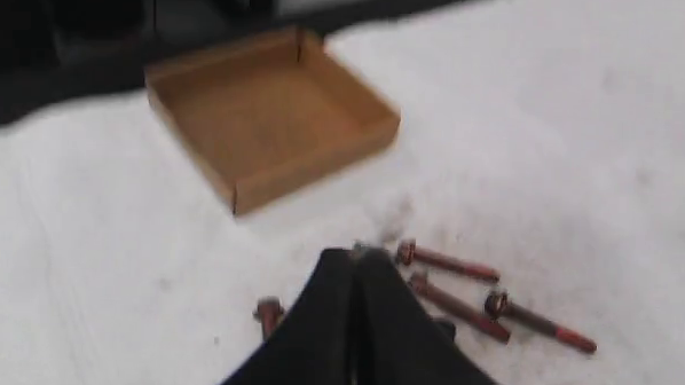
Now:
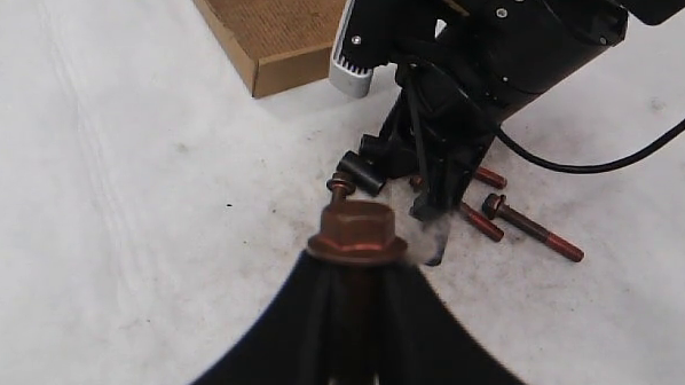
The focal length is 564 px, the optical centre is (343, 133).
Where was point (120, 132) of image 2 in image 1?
[98, 275]
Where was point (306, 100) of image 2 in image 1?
[288, 214]
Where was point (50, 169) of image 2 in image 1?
[25, 326]
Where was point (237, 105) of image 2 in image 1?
[219, 230]
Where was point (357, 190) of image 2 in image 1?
hidden
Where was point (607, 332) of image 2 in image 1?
out of view
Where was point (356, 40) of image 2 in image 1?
moved
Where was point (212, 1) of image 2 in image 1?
[186, 127]
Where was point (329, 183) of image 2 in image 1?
hidden
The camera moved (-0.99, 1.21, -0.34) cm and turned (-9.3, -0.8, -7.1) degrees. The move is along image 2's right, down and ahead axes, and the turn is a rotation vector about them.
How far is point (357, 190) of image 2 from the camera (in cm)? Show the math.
In image 1: hidden, so can't triangulate
Depth by eye ≈ 39.3 cm
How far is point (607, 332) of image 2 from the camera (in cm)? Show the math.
In image 1: out of view, so can't triangulate
Depth by eye ≈ 36.7 cm
